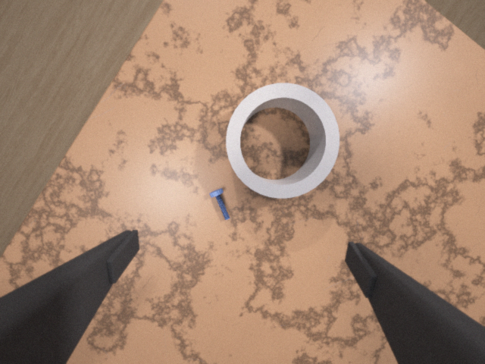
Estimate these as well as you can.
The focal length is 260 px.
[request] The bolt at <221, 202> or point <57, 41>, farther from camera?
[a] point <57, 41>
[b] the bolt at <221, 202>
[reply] [a]
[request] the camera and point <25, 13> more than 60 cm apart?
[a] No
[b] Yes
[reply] [b]
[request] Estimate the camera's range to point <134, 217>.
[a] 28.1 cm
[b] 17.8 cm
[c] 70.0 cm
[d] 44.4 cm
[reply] [a]
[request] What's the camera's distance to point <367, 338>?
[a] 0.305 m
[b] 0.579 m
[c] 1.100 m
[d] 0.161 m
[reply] [a]
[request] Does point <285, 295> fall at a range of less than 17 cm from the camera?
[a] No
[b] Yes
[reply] [a]
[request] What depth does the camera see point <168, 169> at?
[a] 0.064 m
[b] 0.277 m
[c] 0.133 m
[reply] [b]
